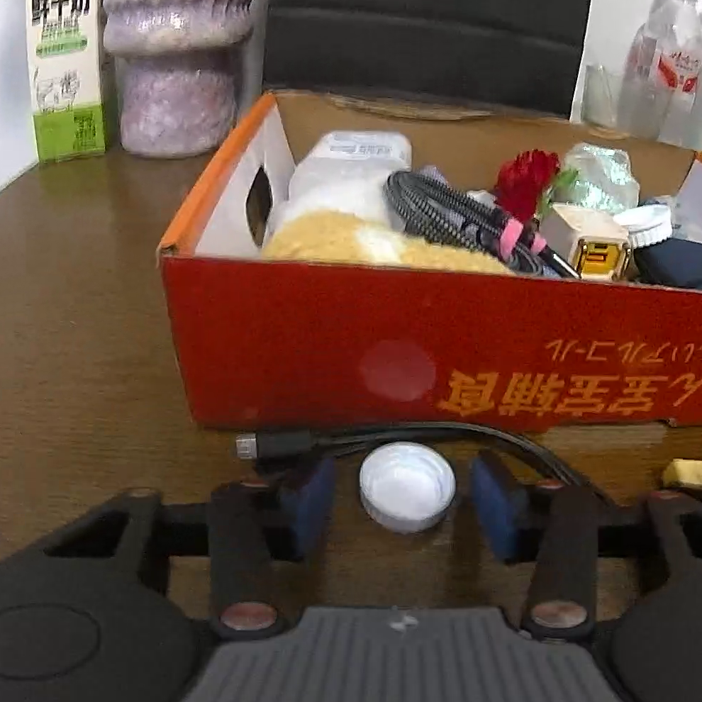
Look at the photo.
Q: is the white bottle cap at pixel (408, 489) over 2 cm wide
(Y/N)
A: Y.
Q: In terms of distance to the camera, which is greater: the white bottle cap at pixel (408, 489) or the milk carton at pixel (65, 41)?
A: The milk carton.
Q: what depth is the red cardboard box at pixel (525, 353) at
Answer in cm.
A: 16.4 cm.
